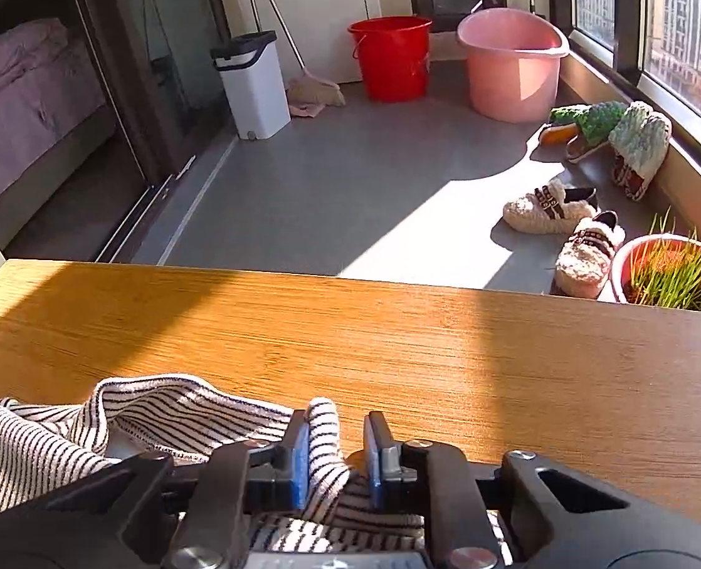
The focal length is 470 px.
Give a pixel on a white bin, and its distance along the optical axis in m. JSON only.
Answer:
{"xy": [254, 82], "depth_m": 1.580}

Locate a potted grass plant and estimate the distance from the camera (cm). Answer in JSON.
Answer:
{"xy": [687, 276], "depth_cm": 72.9}

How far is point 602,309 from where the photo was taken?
0.20 meters

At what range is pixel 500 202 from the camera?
1.19 meters

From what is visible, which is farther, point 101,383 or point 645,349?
point 645,349

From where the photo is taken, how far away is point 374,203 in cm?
128.1

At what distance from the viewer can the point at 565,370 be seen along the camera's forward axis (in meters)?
0.18

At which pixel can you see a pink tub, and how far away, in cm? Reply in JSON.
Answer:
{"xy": [511, 60], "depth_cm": 140.3}

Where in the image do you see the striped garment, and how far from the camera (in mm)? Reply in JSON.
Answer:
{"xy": [179, 427], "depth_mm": 151}

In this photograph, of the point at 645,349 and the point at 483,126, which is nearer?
the point at 645,349

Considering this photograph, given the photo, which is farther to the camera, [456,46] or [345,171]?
[456,46]

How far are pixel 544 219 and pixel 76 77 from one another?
1887 mm

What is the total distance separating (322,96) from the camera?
186.3 centimetres

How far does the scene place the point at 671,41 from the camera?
39.60 inches

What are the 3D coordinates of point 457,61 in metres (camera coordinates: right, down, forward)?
(0.500, -1.041, 1.973)

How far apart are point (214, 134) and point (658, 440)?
6.256 ft

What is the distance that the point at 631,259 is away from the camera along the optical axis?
0.80 metres

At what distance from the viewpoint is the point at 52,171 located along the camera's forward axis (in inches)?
63.04

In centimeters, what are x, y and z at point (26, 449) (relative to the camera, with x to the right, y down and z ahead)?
(-10.9, 5.4, 12.3)

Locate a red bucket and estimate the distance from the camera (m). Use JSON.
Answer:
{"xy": [392, 54], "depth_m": 1.680}

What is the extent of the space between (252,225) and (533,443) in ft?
3.96

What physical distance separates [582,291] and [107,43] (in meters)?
1.42
